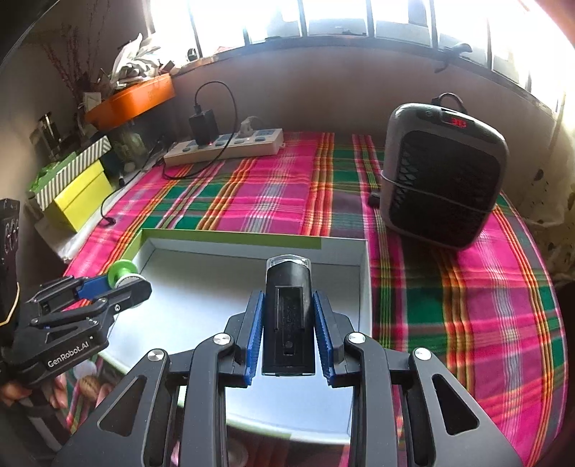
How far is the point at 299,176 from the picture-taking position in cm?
31.1

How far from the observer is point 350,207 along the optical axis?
25.2 centimetres

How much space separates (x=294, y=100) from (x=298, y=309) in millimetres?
469

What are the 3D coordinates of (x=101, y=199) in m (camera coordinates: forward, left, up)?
(0.376, 0.430, 0.096)

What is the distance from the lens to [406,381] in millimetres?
60

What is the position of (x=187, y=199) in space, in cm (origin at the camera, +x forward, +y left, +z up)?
(31.2, 15.1, 6.4)

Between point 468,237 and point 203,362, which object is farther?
point 468,237

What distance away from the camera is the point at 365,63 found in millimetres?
318

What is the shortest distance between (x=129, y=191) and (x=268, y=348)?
460 mm

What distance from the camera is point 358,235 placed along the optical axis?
0.22 m

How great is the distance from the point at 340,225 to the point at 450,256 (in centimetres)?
12.8

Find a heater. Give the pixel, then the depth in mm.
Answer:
(442,176), 142 mm

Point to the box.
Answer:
[365,287]

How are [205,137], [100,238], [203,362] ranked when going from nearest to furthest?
[203,362], [100,238], [205,137]

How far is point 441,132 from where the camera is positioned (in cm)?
12.3

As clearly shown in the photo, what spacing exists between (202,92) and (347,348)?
613mm

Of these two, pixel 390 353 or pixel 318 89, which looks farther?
pixel 318 89

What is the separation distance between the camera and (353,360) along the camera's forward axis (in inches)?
2.79

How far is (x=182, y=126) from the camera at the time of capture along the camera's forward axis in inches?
20.84
